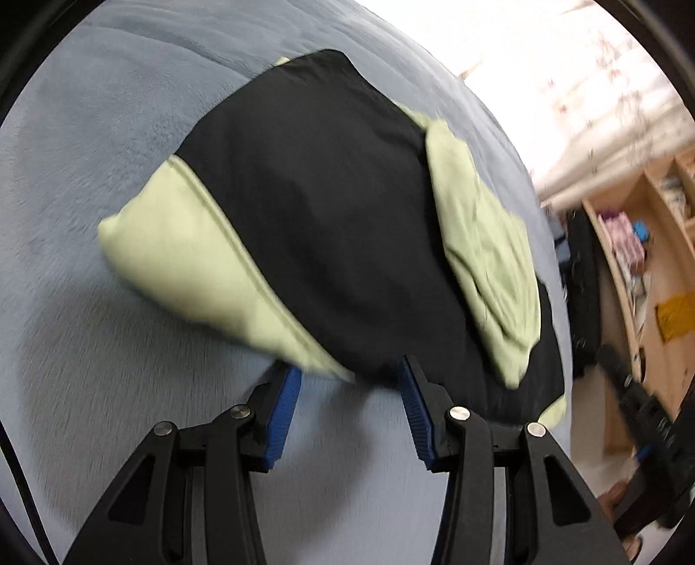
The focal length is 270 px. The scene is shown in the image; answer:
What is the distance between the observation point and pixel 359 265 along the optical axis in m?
0.139

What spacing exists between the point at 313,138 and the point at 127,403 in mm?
168

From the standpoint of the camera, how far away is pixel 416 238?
17.6cm

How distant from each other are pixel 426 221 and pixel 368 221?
6.0cm

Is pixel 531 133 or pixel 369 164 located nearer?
pixel 369 164

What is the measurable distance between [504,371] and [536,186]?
1368 millimetres

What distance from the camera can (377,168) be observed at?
173 mm

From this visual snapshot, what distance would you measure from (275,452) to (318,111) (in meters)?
0.200

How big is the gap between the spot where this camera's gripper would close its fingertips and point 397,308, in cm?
4.3

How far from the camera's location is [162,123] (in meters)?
0.088

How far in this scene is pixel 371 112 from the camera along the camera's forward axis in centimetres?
20.1

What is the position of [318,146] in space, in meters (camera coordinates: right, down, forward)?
(-0.017, -0.091, 0.147)

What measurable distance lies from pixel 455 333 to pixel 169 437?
0.176 meters

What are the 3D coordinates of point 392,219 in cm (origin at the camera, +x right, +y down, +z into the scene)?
(3.0, -4.8, 16.6)

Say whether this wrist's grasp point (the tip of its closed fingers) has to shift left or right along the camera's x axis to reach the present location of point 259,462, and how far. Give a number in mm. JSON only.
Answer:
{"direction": "left", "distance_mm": 24}

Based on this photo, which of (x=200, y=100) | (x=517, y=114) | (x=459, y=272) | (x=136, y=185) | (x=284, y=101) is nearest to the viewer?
(x=136, y=185)

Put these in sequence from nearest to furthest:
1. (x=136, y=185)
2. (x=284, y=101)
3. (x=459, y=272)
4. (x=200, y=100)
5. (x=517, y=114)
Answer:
(x=136, y=185) < (x=200, y=100) < (x=284, y=101) < (x=459, y=272) < (x=517, y=114)

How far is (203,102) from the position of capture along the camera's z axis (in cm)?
10.5

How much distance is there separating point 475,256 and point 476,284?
0.077ft

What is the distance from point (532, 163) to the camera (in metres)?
1.014

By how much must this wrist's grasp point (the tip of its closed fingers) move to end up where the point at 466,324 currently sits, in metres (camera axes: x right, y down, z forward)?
(0.092, -0.012, 0.058)

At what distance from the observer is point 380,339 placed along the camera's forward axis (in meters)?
0.138

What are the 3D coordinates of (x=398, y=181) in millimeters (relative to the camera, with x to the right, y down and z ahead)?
(39, -83, 183)

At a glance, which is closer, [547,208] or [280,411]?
[280,411]

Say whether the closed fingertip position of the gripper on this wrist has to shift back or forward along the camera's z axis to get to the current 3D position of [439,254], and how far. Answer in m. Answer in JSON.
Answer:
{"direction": "forward", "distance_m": 0.057}

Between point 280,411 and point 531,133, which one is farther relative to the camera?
point 531,133

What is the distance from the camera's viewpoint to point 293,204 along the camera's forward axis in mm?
125
